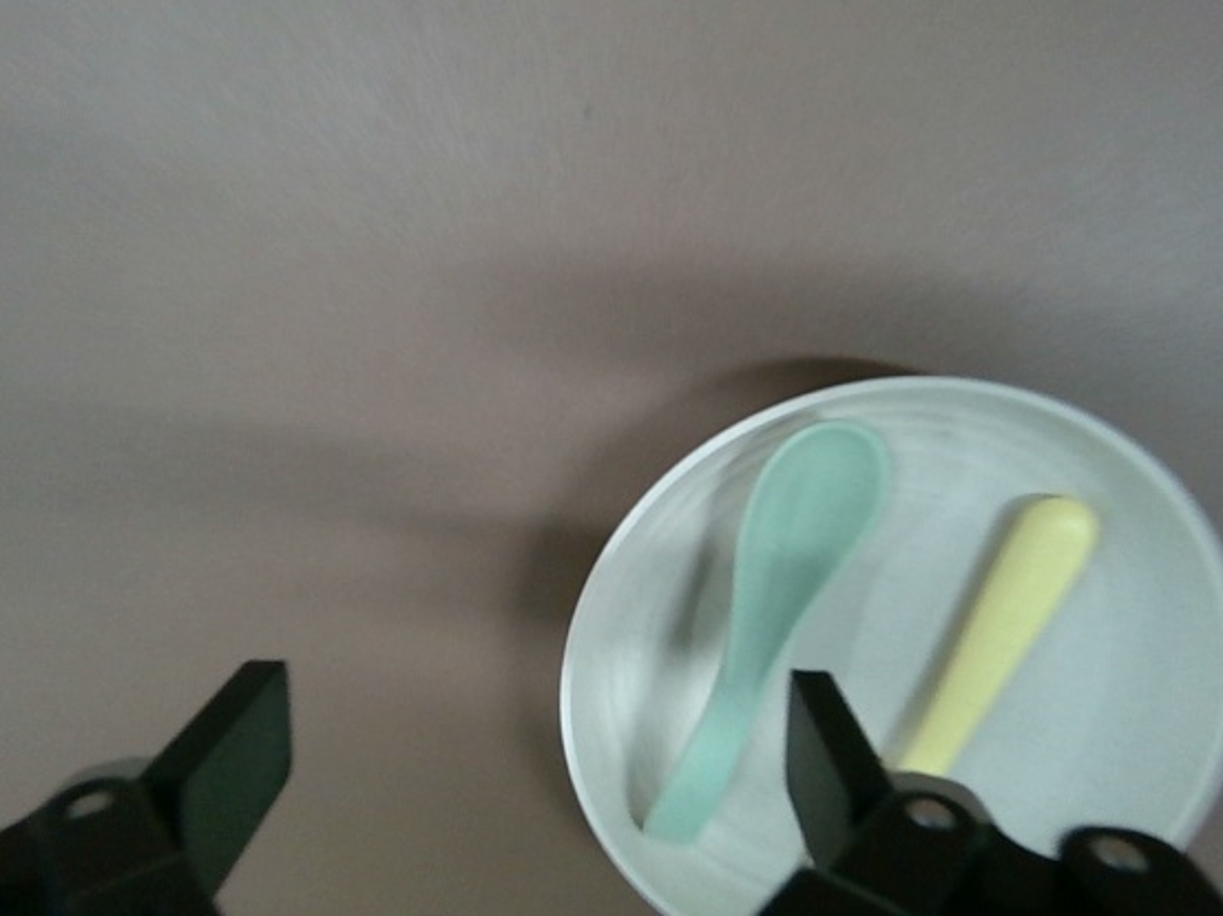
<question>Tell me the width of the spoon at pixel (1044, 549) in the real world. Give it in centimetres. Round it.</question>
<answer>The true width of the spoon at pixel (1044, 549) is 2 cm.</answer>
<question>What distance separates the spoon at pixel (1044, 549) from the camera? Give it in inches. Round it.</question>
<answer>Along the camera's viewing axis, the spoon at pixel (1044, 549) is 10 in out.</answer>
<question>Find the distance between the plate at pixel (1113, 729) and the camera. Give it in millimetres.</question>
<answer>From where the picture was taken, the plate at pixel (1113, 729) is about 274 mm away.</answer>
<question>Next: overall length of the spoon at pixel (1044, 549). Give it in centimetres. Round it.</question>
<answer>The object referred to as the spoon at pixel (1044, 549) is roughly 10 cm long.</answer>
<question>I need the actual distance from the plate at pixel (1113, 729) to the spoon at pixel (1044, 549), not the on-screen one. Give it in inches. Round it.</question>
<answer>The 3D distance between the plate at pixel (1113, 729) and the spoon at pixel (1044, 549) comes to 3 in.</answer>
